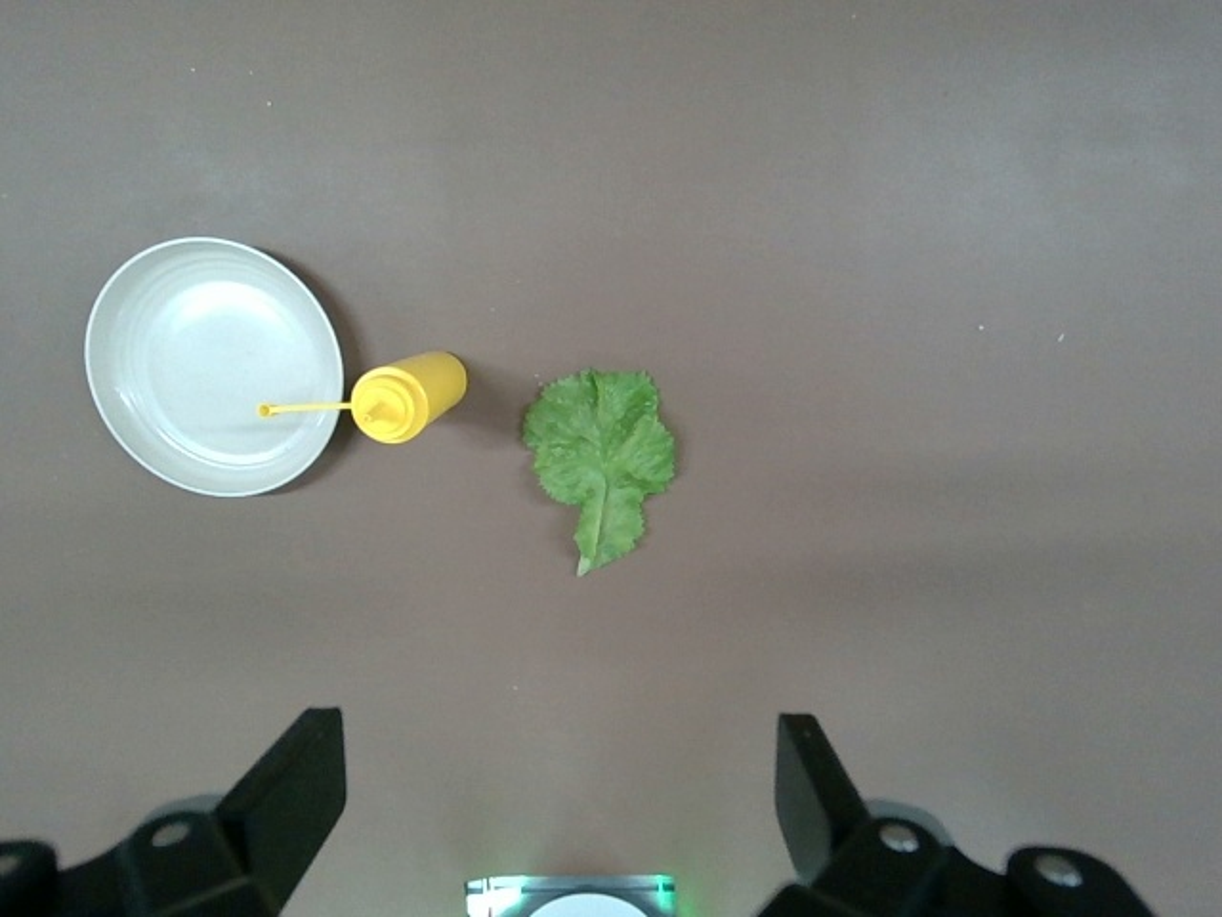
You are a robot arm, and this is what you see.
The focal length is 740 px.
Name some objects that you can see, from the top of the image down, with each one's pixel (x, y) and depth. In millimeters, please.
white plate: [186, 341], 576 mm
yellow squeeze bottle: [394, 402], 438 mm
green lettuce leaf: [600, 444], 583 mm

